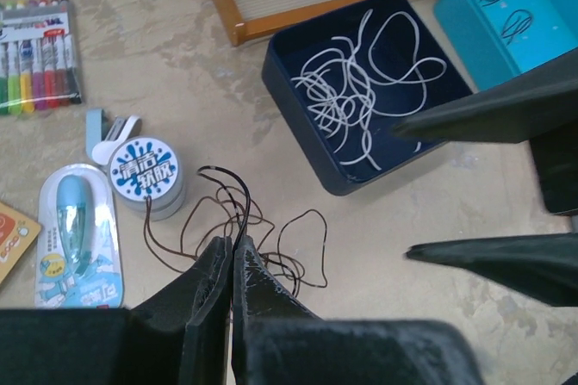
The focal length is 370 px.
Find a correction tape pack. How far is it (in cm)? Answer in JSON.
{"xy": [79, 281], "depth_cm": 35.3}
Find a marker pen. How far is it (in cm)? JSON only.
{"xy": [71, 64], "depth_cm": 40.7}
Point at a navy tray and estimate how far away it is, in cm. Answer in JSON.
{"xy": [302, 40], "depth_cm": 43.3}
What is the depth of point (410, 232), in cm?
40.8
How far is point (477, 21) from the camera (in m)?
0.445
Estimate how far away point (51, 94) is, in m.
0.391
